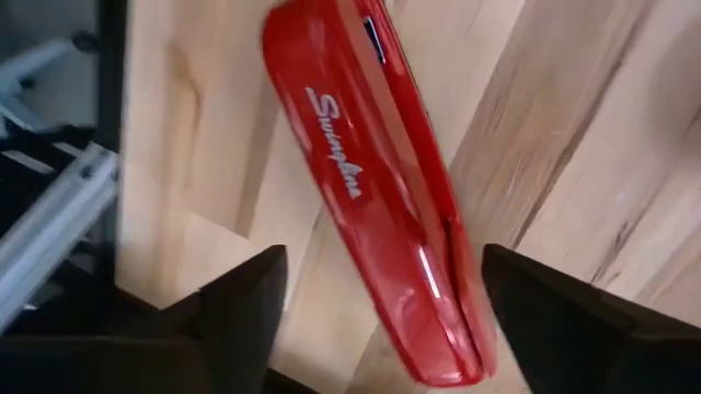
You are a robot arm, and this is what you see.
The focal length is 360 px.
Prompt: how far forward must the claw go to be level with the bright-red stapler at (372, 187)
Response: 0.7cm

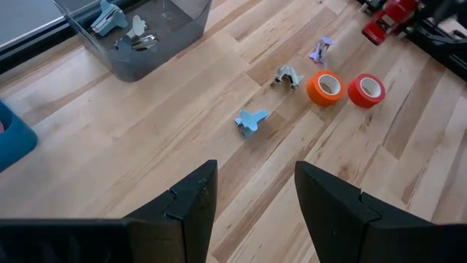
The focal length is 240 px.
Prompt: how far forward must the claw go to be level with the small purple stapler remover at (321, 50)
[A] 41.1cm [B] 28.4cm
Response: A

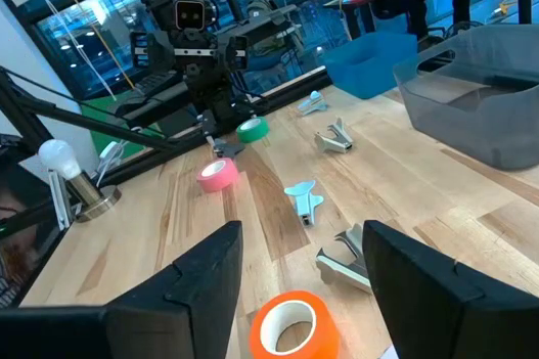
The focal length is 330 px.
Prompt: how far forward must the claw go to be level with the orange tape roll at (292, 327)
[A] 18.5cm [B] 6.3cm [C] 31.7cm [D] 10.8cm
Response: D

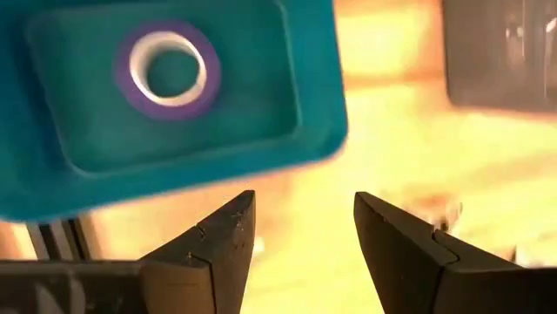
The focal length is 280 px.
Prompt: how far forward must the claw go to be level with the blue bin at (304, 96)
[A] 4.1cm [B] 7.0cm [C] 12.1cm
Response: C

